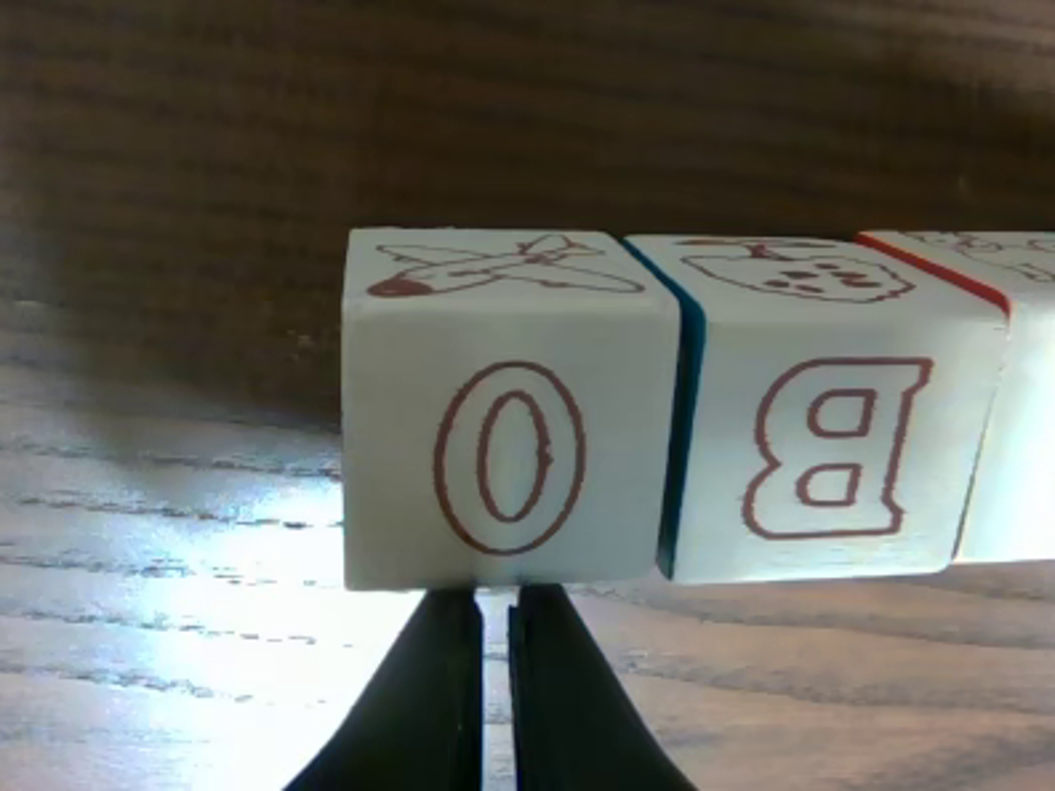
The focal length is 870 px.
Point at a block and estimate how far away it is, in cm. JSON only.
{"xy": [510, 326], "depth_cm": 7.3}
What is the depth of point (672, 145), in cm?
10.3
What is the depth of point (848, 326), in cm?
7.7
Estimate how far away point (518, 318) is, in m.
0.073
